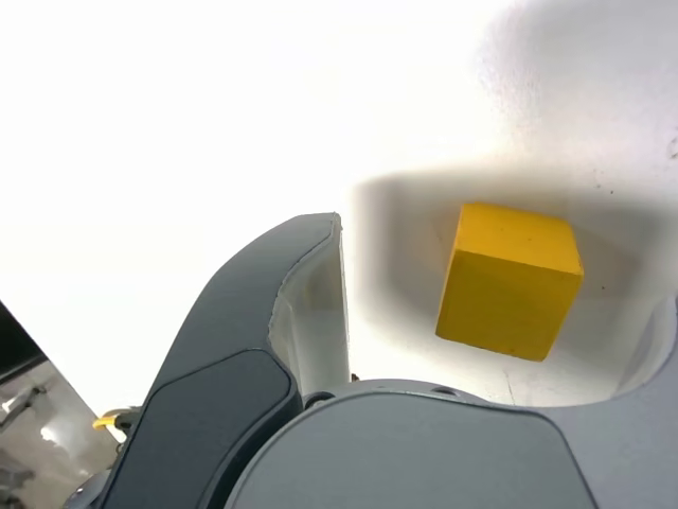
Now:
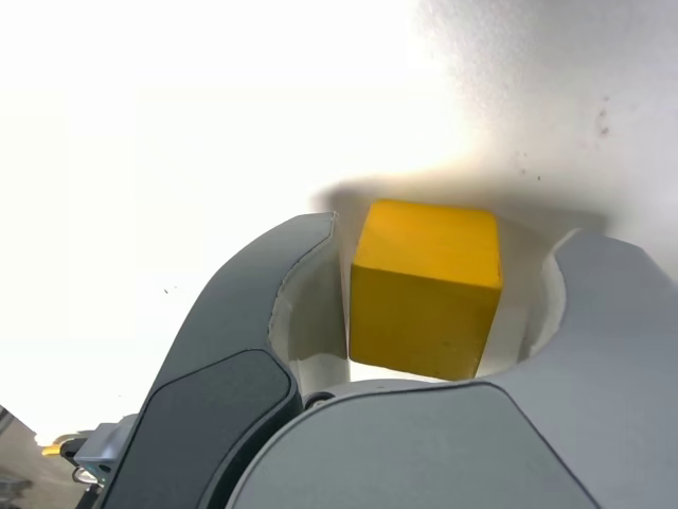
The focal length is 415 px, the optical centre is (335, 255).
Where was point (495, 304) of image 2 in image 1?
[575, 290]
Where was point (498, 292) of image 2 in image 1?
[579, 279]
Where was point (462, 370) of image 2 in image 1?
[536, 349]
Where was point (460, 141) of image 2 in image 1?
[546, 157]
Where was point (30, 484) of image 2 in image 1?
[32, 475]
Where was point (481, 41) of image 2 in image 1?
[576, 76]
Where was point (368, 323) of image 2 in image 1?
[460, 301]
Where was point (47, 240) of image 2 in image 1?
[151, 220]
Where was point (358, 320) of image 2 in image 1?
[452, 298]
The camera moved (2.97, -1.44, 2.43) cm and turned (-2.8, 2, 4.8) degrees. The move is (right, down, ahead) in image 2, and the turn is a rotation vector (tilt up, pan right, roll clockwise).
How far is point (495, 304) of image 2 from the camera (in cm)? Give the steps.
Same point in image 1: (575, 290)
Lens distortion: small
Corrected for the turn = (575, 290) rotated by (2.8, -2, -4.8) degrees = (557, 250)
Disparity in x = 557 - 495 = 62 px
Pixels from centre = 557 - 335 = 222 px
Depth = (focal length * move right - pixels from centre * move ahead) / disparity = (415 * 2.97 - 222 * 2.43) / 62 = (1232.55 - 539.46) / 62 = 693.09 / 62 = 11.2 cm
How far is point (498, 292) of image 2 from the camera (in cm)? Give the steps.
Same point in image 1: (579, 279)
Lens distortion: small
Corrected for the turn = (579, 279) rotated by (2.8, -2, -4.8) degrees = (560, 239)
Disparity in x = 560 - 498 = 62 px
Pixels from centre = 560 - 335 = 225 px
Depth = (focal length * move right - pixels from centre * move ahead) / disparity = (415 * 2.97 - 225 * 2.43) / 62 = (1232.55 - 546.75) / 62 = 685.8 / 62 = 11.1 cm
